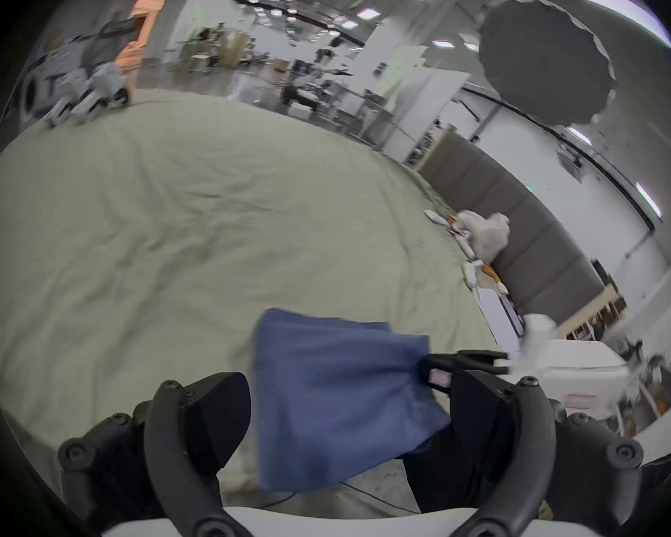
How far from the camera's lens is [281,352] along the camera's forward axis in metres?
0.208

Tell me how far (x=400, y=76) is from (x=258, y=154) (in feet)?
12.762

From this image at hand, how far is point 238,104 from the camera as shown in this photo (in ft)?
2.357

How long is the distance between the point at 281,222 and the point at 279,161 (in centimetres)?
23.9

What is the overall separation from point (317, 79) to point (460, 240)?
13.090ft

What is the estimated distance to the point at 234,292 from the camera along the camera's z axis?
236 millimetres

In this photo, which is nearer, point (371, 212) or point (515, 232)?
point (371, 212)

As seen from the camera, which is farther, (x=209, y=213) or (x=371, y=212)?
(x=371, y=212)

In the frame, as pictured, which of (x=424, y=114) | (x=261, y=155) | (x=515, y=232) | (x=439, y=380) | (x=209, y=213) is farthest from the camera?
(x=424, y=114)

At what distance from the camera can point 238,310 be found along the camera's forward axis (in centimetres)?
22.6

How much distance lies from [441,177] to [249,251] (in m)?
1.133

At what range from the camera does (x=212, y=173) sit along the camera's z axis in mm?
351

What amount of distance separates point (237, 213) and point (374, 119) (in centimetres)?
441.5

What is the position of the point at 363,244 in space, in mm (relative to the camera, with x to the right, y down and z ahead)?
(54, -47, 423)

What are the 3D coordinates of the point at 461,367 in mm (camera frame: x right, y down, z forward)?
(125, 100, 183)

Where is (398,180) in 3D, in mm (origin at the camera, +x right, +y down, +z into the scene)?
(259, -369, 851)

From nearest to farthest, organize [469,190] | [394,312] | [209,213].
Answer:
[209,213]
[394,312]
[469,190]

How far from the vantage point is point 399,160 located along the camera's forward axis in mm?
2753

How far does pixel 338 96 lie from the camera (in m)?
3.430

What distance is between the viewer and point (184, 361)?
6.47 inches

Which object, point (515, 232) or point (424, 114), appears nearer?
point (515, 232)

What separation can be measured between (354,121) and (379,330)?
5174mm

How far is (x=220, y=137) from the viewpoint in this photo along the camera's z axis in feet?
1.499
